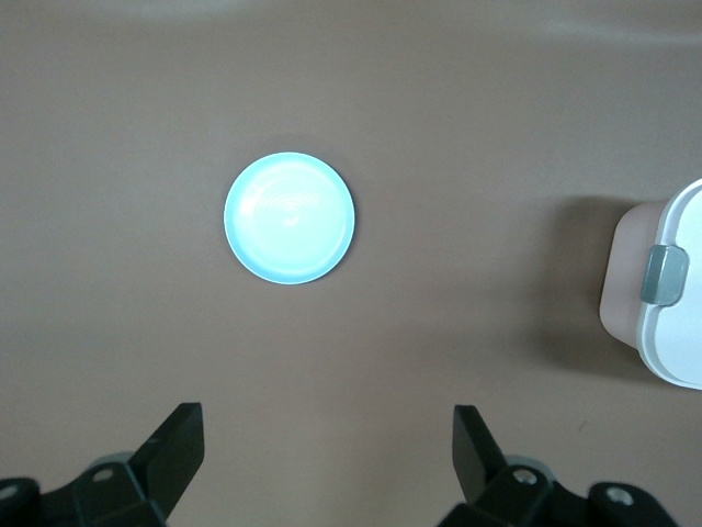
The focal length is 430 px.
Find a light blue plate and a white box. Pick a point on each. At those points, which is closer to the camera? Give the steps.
Light blue plate: at (291, 217), depth ≈ 61.3 cm
White box: at (671, 318), depth ≈ 46.2 cm
Comparison: 46.2 < 61.3
Answer: white box
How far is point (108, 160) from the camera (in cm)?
61.8
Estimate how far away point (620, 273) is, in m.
0.56
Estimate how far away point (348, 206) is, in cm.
60.0
